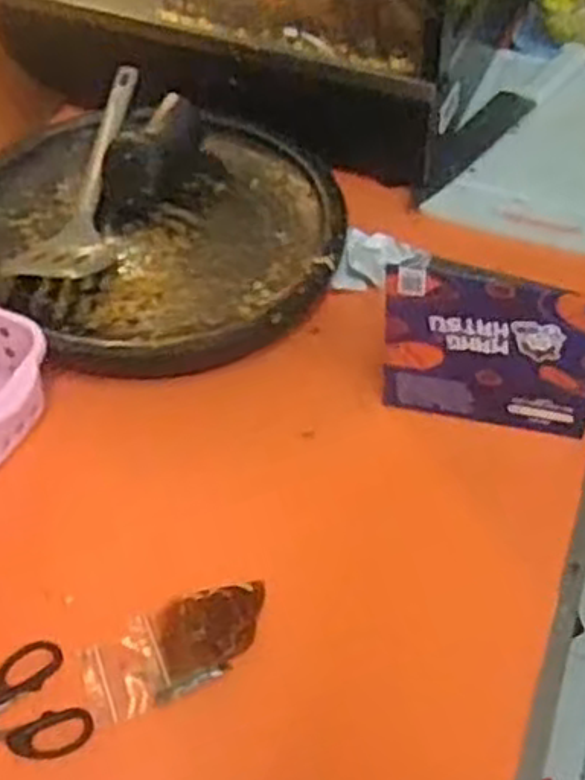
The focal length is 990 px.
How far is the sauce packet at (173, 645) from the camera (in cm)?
69.2
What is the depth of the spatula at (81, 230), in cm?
95.0
